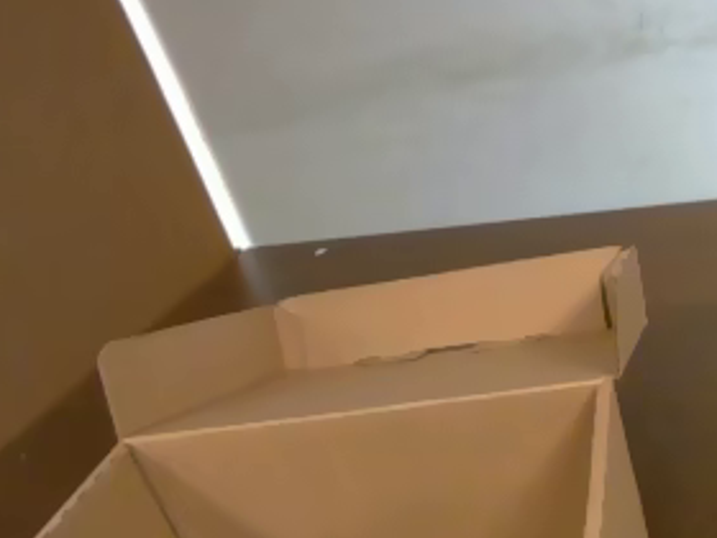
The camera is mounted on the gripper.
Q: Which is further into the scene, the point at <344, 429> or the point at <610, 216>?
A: The point at <610, 216>.
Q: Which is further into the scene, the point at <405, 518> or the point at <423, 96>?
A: The point at <423, 96>.
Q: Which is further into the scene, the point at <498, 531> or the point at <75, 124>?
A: The point at <75, 124>.
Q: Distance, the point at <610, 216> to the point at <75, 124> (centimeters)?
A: 41.2 cm.
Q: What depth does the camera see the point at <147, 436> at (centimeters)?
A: 33.1 cm.
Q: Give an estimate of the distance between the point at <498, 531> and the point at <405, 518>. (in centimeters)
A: 3.5 cm.
